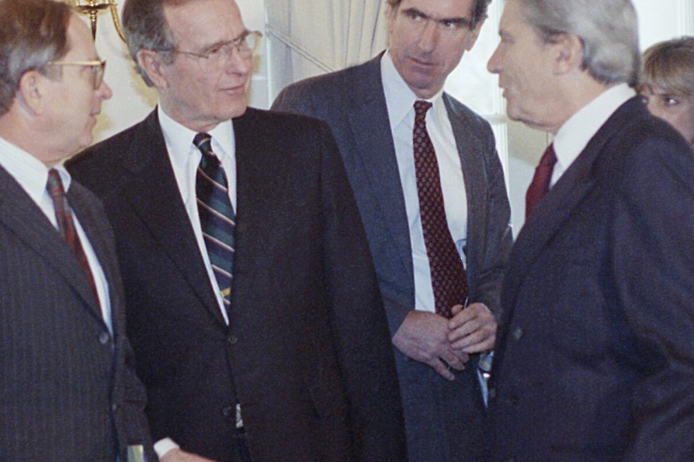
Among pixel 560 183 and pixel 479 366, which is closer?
pixel 560 183

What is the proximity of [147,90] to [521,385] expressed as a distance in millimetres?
2169

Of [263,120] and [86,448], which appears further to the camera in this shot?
[263,120]

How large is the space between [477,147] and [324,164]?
2.02 ft

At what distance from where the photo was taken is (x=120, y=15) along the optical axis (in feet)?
11.8

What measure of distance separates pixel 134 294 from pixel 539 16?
94 centimetres

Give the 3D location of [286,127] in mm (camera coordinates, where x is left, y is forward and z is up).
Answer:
(123, 2547, 211)

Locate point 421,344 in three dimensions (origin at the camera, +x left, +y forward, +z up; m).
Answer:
(-0.16, 2.75, -0.25)

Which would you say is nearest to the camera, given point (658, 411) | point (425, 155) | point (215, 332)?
point (658, 411)

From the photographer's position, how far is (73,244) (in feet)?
6.72

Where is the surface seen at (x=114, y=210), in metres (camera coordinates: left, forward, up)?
(0.45, 2.43, 0.04)

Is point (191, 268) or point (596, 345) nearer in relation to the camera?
point (596, 345)

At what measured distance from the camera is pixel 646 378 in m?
1.85

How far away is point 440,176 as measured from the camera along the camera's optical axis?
2.96m

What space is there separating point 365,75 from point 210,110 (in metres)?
0.64

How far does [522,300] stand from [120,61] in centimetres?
217

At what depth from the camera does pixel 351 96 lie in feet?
9.65

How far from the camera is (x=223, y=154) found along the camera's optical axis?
8.26 ft

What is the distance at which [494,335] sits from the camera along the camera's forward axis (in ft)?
8.83

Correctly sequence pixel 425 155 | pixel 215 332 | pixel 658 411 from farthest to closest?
pixel 425 155
pixel 215 332
pixel 658 411

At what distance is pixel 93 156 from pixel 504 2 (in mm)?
913

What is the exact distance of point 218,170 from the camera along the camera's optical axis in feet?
8.18

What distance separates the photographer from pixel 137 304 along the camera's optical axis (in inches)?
93.9
